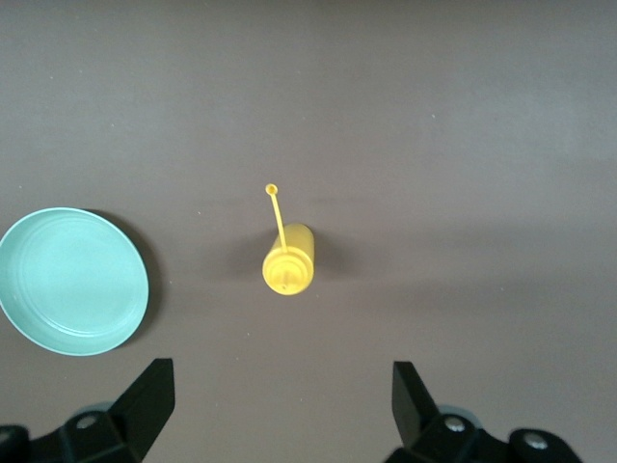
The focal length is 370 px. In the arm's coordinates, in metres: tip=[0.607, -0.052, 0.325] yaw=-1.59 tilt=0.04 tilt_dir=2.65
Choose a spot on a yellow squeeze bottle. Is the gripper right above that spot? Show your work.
Yellow squeeze bottle: at (287, 269)
Spot straight below the gripper: (300, 269)
Offset right in the image: about -0.011 m
Offset up in the image: about 0.001 m
Image right, in the arm's axes = (cos(yaw), sin(yaw)) = (cos(-1.59), sin(-1.59)) = (-0.019, -1.000)
Image up, in the arm's axes = (-sin(yaw), cos(yaw)) = (1.000, -0.019)
Move = offset right * image right + offset up * image up = -0.011 * (-0.019, -1.000) + 0.001 * (1.000, -0.019) = (0.001, 0.011) m
Target = tip + move = (0.607, -0.052) + (0.001, 0.011) = (0.608, -0.041) m
Distance to move = sqrt(0.001^2 + 0.011^2) = 0.011 m
Lined up (within 0.02 m)? 0.011 < 0.02, so yes
